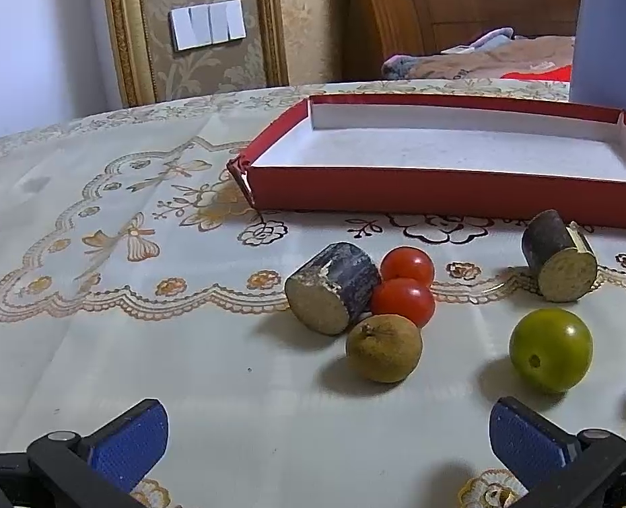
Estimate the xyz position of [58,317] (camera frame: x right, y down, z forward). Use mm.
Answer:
(-144, 34, 259)

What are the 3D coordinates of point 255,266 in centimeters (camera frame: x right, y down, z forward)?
(-3.3, 0.7, 28.8)

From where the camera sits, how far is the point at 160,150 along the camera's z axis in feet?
1.670

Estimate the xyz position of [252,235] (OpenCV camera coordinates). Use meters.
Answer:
(-0.039, -0.012, 0.319)

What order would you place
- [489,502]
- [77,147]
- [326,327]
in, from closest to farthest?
[489,502], [326,327], [77,147]

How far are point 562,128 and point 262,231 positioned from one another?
1.039 ft

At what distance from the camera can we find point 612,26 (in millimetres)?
413

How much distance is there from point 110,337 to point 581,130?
444mm

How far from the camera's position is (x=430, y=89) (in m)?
0.647

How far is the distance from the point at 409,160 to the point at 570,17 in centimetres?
232.3

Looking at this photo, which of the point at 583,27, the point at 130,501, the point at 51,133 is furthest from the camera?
the point at 51,133

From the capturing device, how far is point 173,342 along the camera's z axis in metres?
0.233

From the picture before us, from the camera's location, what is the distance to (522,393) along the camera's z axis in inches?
7.31

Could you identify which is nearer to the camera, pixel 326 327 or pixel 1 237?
pixel 326 327

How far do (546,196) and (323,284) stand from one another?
0.169m

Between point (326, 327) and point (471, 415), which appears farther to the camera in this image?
point (326, 327)

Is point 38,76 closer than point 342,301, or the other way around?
point 342,301

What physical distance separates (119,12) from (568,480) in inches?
40.11

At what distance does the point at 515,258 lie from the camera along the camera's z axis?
27.2cm

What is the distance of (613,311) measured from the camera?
22.3 cm

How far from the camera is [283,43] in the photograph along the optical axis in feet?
3.761

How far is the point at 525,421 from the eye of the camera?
11.4 centimetres

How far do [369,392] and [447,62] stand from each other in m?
1.197
